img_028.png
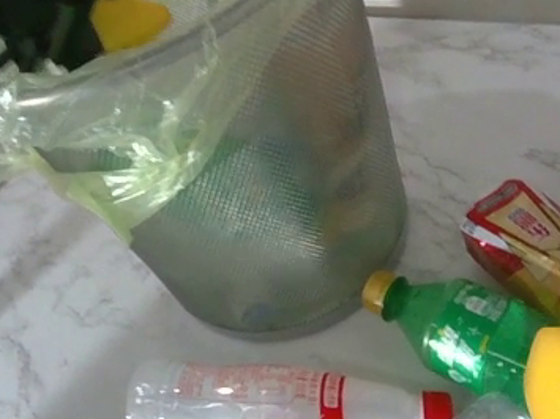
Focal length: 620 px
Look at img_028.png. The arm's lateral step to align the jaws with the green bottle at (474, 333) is 14.2 centimeters right.
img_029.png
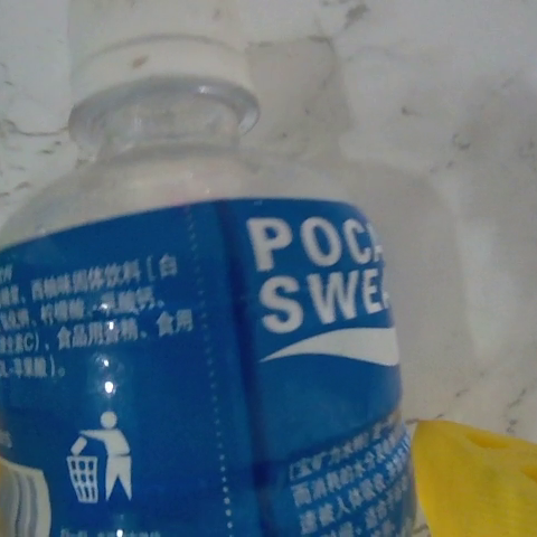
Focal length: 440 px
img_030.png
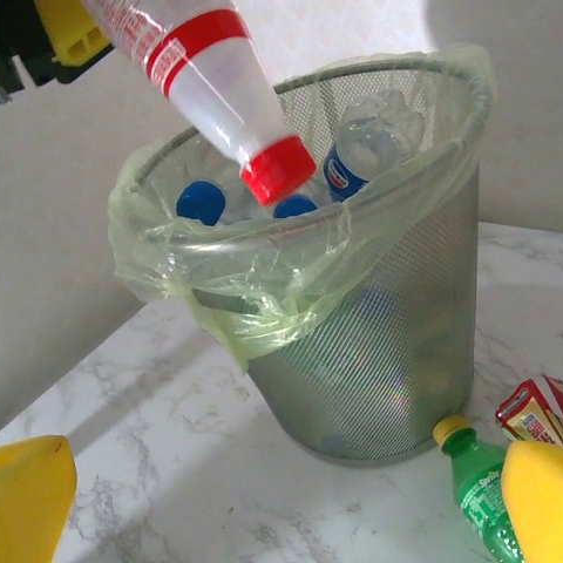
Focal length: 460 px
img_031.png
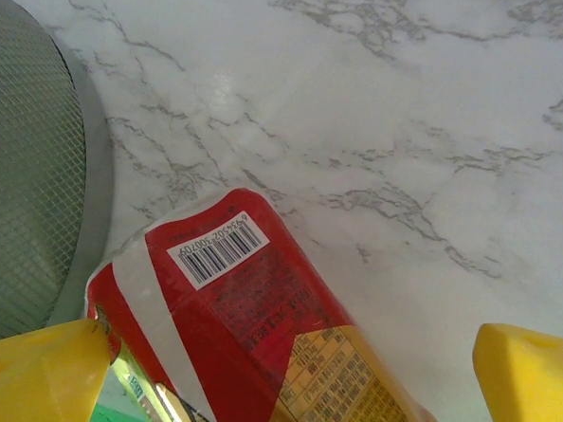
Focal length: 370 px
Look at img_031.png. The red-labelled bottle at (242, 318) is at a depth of 8.3 centimeters.
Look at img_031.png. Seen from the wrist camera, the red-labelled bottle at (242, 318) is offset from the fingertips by 1.1 centimeters left.
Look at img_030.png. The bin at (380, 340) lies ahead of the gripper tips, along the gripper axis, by 19.6 centimeters.
